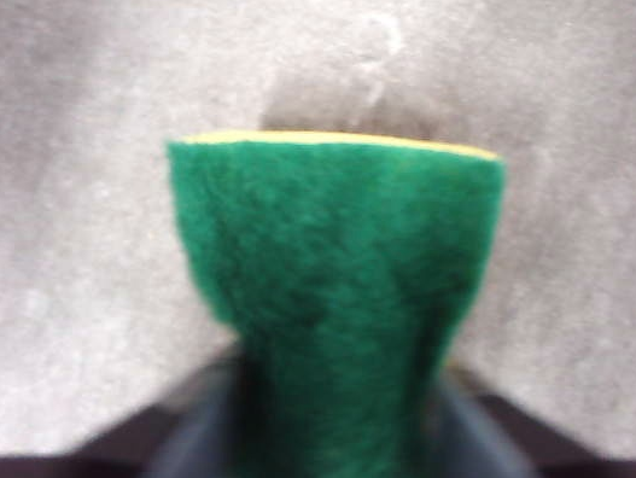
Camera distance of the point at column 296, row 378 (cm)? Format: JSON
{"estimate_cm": 12.5}
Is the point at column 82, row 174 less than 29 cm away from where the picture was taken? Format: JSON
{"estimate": true}
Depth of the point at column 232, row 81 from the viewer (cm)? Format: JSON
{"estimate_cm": 14.3}
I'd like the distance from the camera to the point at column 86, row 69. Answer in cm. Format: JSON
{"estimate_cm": 14.9}
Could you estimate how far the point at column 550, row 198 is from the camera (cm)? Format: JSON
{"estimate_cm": 13.1}
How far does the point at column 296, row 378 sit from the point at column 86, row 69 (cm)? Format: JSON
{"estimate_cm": 9.9}
